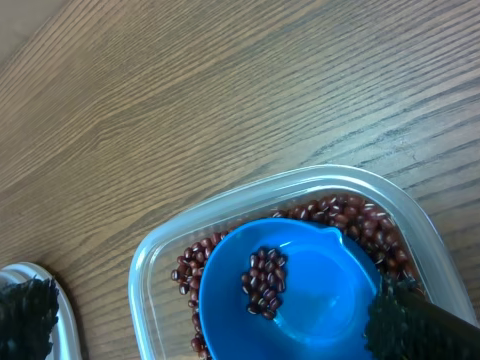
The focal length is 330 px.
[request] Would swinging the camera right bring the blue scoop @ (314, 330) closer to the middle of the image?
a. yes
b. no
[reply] a
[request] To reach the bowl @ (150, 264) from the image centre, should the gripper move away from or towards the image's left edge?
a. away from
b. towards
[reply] b
